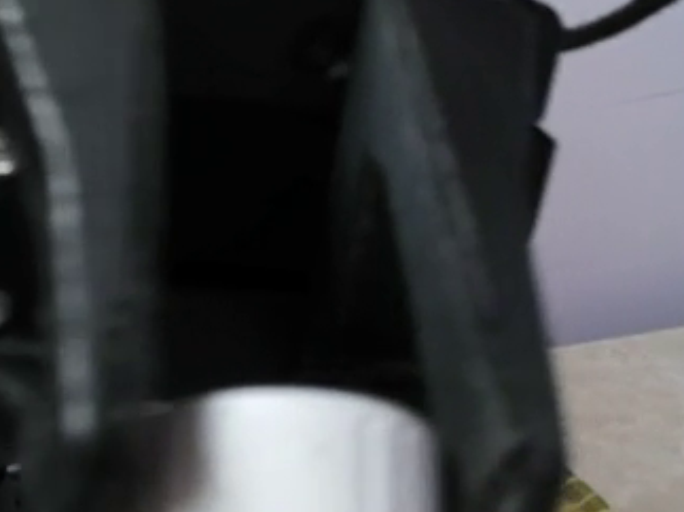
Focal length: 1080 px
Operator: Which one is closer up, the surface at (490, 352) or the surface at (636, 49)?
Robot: the surface at (490, 352)
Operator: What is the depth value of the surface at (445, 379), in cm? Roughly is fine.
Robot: 10 cm
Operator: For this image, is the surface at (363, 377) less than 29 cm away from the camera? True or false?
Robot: true
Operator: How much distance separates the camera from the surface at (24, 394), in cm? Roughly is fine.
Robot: 12 cm
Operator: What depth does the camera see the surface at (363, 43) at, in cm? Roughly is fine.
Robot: 14 cm
